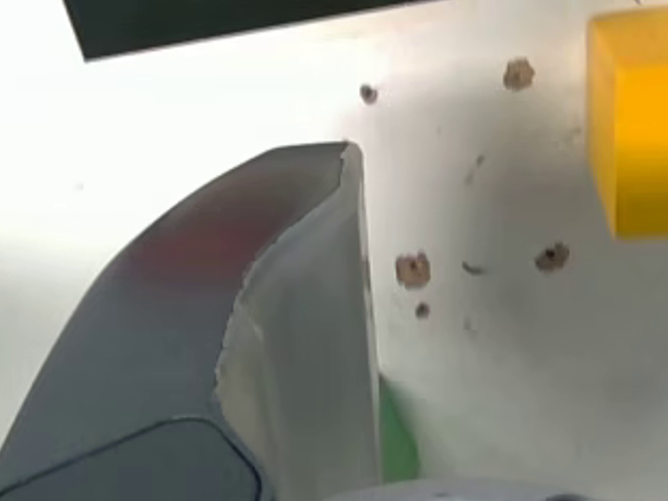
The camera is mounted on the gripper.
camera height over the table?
The camera is at 21 centimetres.
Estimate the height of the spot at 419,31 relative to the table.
Its height is 0 centimetres.
